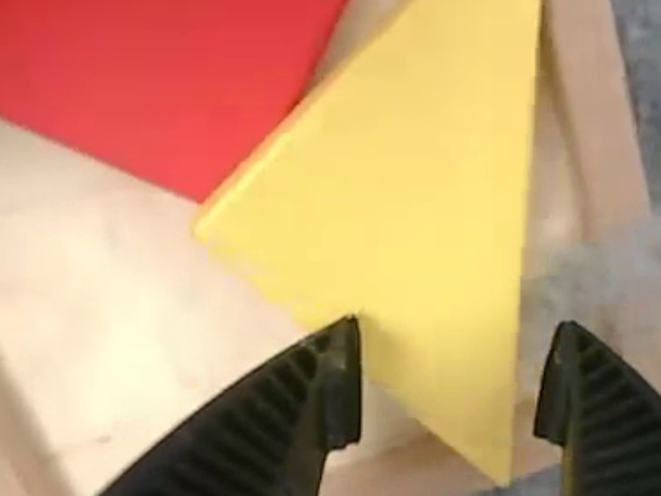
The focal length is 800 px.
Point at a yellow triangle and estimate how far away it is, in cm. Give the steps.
Pixel: (377, 208)
Edge pixels: (248, 161), (526, 179)
Size in pixels = √((526 - 248)² + (179 - 161)²) = 279 px
Physical size ≈ 4.0 cm
Depth = focal length · physical size / size in pixels = 800 · 4.0 / 279 = 11.5 cm
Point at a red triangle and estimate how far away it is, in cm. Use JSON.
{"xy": [144, 18], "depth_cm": 11.0}
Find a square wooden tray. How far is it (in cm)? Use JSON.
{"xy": [34, 288], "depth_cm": 12.7}
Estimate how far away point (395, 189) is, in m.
0.12
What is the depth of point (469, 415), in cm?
13.0
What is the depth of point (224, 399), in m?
0.10
